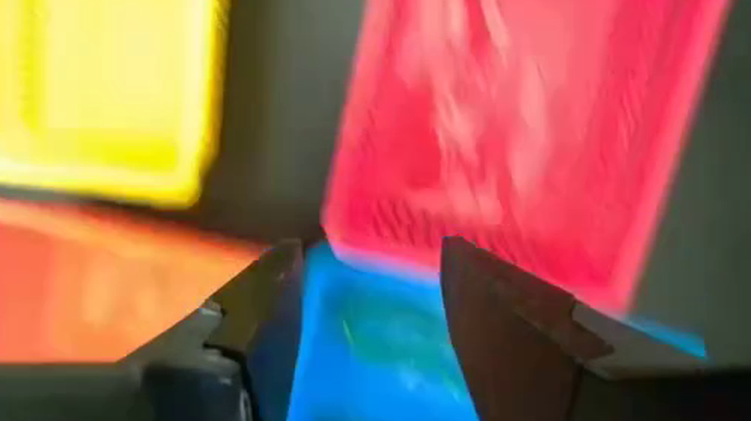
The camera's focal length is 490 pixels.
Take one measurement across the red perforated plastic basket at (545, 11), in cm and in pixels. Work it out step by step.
Real size ≈ 11.9 cm
Edge pixels: (359, 45), (691, 113)
Apparent size = √((691 − 359)² + (113 − 45)²) = 339 px
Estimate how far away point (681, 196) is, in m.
0.227
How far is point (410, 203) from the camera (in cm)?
23.9
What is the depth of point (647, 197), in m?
0.175
